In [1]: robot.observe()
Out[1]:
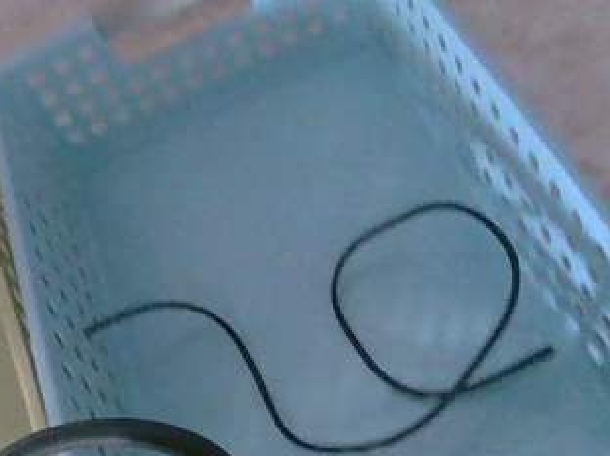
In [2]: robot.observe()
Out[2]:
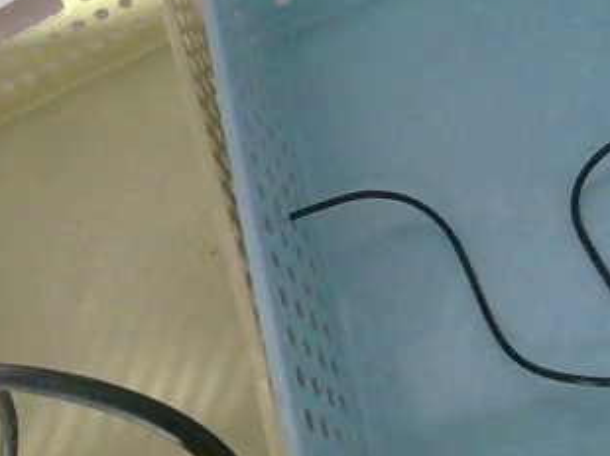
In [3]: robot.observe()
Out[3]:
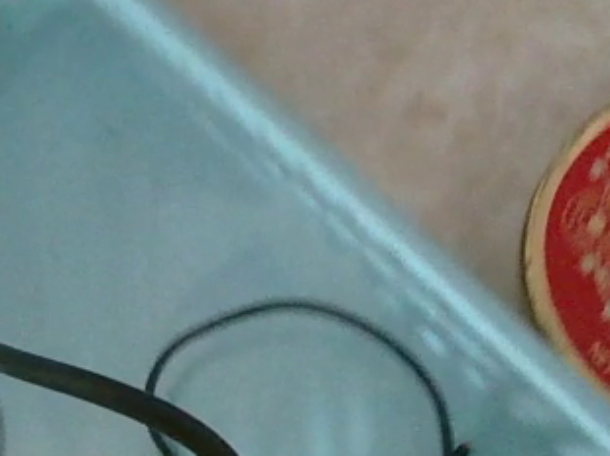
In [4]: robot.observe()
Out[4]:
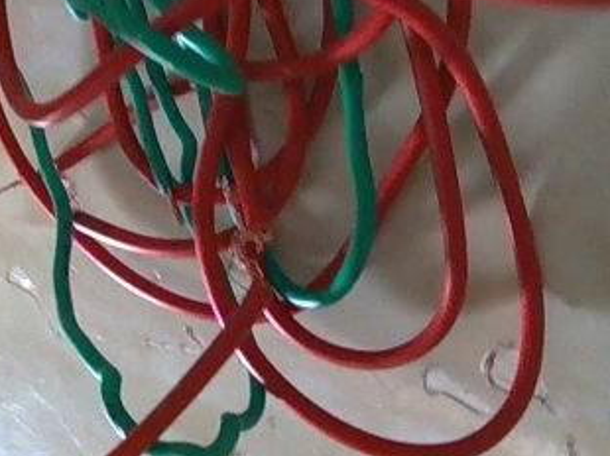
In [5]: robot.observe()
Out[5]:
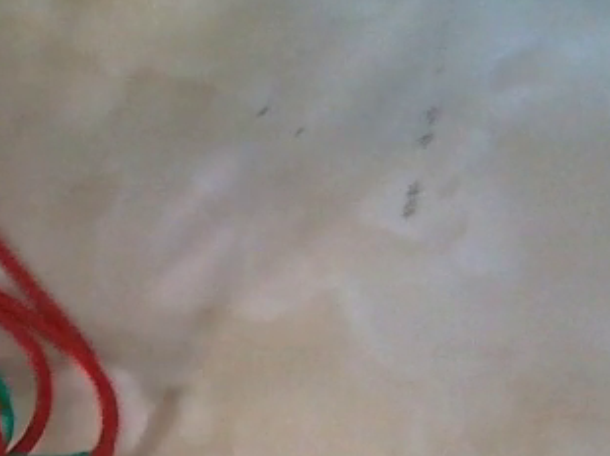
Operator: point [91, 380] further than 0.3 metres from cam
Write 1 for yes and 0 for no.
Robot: 0
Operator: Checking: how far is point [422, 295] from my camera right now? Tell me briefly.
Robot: Point [422, 295] appears at a camera distance of 0.149 metres.
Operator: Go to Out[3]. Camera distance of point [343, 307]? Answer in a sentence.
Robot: Relative to the camera, point [343, 307] sits at a depth of 0.241 metres.
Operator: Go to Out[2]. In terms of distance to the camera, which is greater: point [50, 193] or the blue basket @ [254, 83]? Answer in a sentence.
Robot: Between point [50, 193] and the blue basket @ [254, 83], the one lying at greater depth is point [50, 193].
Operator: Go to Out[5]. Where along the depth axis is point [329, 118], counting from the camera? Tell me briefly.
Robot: Point [329, 118] sits 0.150 metres from the camera.
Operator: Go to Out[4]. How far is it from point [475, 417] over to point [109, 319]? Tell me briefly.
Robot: The distance separating point [475, 417] and point [109, 319] is roughly 0.072 metres.
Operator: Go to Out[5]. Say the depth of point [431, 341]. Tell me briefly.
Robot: The distance between the lens and point [431, 341] is 0.149 metres.
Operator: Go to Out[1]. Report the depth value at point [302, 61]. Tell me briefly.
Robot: Point [302, 61] has a depth from the camera of 0.442 metres.
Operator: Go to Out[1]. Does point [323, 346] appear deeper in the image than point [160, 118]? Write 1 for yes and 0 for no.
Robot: 0
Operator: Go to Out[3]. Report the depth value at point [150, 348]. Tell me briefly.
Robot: The distance between the lens and point [150, 348] is 0.250 metres.
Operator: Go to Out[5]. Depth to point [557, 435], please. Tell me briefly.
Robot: The scene depth at point [557, 435] is 0.148 metres.
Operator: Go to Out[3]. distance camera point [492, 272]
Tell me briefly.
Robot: The camera is separated from point [492, 272] by 0.238 metres.
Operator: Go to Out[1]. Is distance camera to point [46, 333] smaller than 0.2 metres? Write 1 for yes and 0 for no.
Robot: 0
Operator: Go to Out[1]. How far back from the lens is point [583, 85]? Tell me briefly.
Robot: The z-distance from the camera to point [583, 85] is 0.405 metres.
